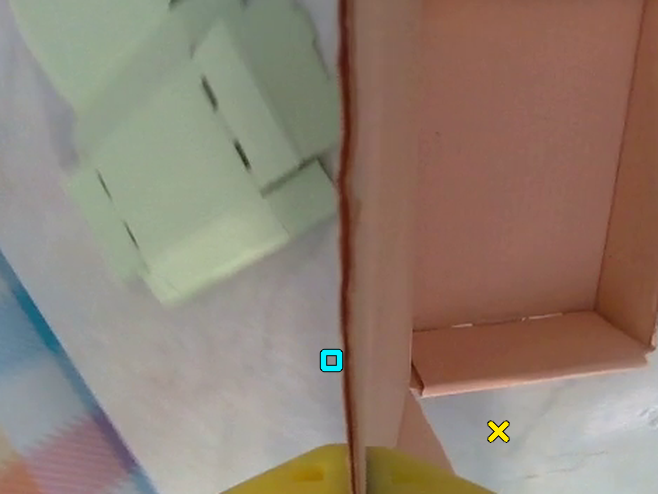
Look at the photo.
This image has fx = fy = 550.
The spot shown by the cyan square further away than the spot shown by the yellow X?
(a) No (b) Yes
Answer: (b)
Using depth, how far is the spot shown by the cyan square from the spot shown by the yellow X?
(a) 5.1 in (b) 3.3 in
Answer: (a)
